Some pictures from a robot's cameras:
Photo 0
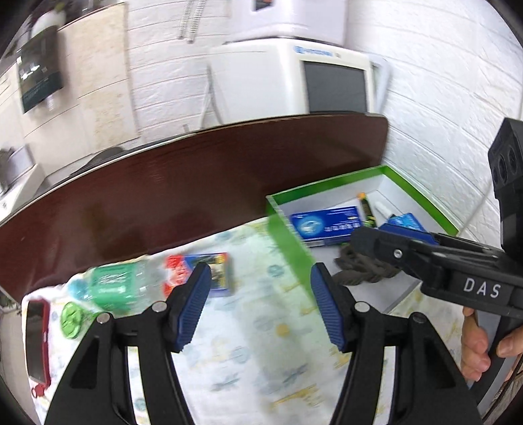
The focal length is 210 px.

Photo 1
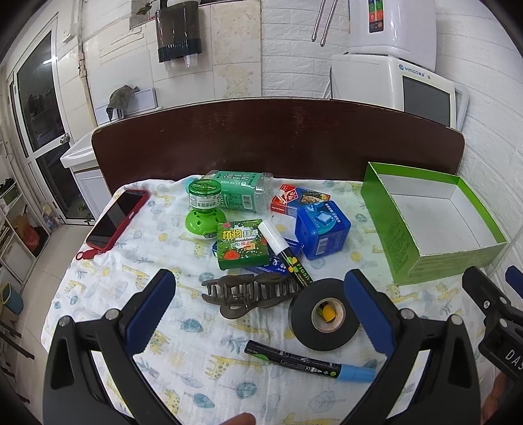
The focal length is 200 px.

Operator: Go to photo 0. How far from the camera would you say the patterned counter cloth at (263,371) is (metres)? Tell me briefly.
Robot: Somewhere near 0.177 metres.
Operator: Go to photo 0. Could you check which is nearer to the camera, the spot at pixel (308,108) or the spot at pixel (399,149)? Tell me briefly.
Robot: Looks like the spot at pixel (308,108).
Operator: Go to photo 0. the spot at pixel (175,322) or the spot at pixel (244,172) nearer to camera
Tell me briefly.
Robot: The spot at pixel (175,322) sits closer.
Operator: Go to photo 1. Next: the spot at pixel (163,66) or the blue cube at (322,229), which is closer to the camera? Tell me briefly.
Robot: It looks like the blue cube at (322,229) is nearer.
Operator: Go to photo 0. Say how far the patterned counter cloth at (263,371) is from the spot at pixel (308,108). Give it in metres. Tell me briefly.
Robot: That's roughly 0.356 metres.
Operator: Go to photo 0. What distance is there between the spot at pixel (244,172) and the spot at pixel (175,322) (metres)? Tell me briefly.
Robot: Roughly 0.209 metres.
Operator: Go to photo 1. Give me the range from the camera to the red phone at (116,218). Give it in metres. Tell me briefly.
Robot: It's 0.327 metres away.
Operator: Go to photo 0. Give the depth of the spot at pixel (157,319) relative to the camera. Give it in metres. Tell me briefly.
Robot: Estimated at 0.064 metres.
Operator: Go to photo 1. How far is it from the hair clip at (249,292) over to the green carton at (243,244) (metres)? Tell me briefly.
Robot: 0.063 metres
